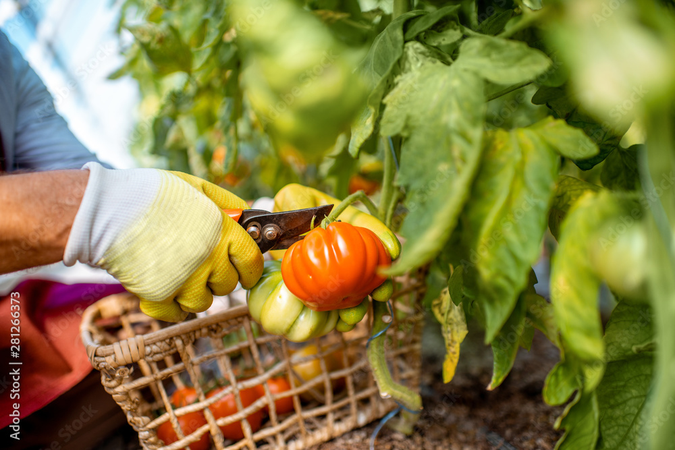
need width of the yellow and white gardening glove at (163, 238)
Round it.

The yellow and white gardening glove at (163, 238) has a width of 12 centimeters.

I'm curious how wide the red ribbed tomato at (334, 266) is. Round it.

The red ribbed tomato at (334, 266) measures 9 centimeters across.

Is it the red ribbed tomato at (334, 266) or the pruning shears at (279, 225) that's closer to the camera?

Between the red ribbed tomato at (334, 266) and the pruning shears at (279, 225), the one more in the foreground is the red ribbed tomato.

What size is the glove cuff at (108, 210) along its longest edge? Round it.

The longest measurement of the glove cuff at (108, 210) is around 10 centimeters.

